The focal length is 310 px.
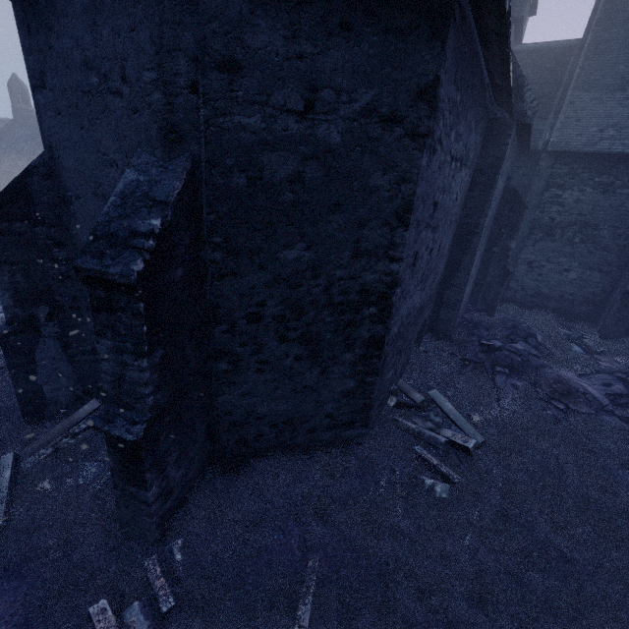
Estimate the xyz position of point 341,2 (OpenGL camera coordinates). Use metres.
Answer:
(0.29, 3.34, -3.37)

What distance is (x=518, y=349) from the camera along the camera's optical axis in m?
10.5

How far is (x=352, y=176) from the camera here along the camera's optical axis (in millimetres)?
4152

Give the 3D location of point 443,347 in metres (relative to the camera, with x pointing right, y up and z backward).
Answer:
(4.35, -1.11, -10.59)

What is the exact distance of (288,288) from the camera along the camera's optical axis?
453 cm

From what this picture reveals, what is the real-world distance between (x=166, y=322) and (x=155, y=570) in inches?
119

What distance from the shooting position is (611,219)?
12.4 metres

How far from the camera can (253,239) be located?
410 centimetres

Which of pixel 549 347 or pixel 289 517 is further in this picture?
pixel 549 347

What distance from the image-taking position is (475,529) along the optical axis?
488 cm

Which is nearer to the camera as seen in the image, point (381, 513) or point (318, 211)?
point (318, 211)

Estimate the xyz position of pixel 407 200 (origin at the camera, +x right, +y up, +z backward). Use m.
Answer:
(1.34, 1.65, -4.52)

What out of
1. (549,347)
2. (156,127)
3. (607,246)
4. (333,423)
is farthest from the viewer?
(607,246)

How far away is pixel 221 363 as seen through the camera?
470 cm

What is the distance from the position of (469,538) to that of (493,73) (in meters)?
8.21

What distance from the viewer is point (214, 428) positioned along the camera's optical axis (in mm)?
5148

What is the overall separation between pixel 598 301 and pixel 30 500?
1877cm

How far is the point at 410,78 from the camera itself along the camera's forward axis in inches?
153

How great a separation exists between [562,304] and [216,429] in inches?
618

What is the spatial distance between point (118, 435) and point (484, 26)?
7.16 metres

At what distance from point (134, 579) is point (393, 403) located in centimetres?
527

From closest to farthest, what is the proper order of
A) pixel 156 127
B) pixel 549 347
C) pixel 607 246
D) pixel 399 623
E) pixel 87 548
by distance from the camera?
1. pixel 156 127
2. pixel 399 623
3. pixel 87 548
4. pixel 549 347
5. pixel 607 246
